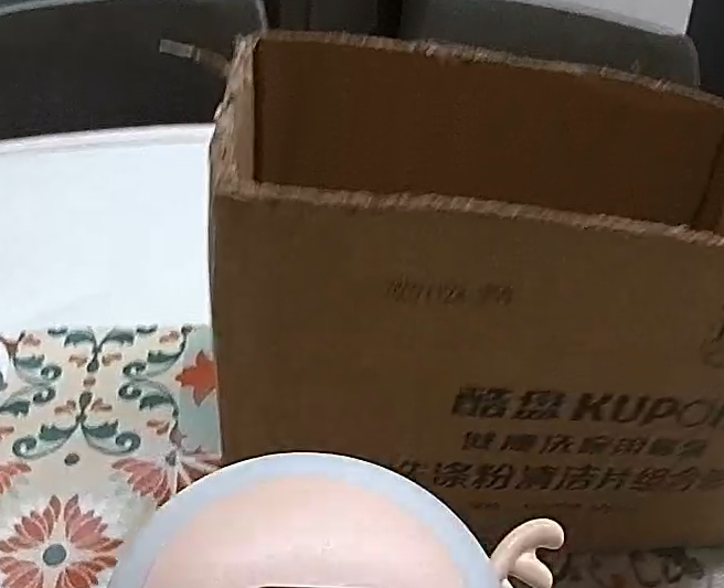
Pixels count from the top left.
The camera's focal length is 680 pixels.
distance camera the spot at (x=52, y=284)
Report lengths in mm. The camera is 368mm from the spot at (x=52, y=284).
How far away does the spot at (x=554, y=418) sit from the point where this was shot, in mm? 194mm, roughly.
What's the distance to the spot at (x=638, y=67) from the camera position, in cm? About 77.1cm.
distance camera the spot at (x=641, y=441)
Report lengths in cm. 20.2cm.
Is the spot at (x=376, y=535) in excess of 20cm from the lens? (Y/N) N
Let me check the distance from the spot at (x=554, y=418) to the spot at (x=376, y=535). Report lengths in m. Estimated: 0.114m.
